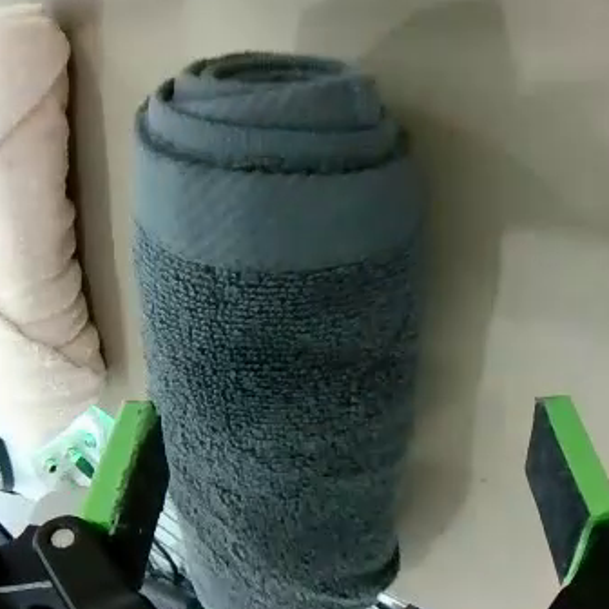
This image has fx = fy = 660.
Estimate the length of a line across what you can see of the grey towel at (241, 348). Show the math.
Actual span: about 7.4 cm
Edge pixels: (145, 348), (419, 348)
Span in pixels = 419 - 145 = 274 px
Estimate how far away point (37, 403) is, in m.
0.296
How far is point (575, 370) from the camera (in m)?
0.181
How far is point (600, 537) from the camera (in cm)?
9.1
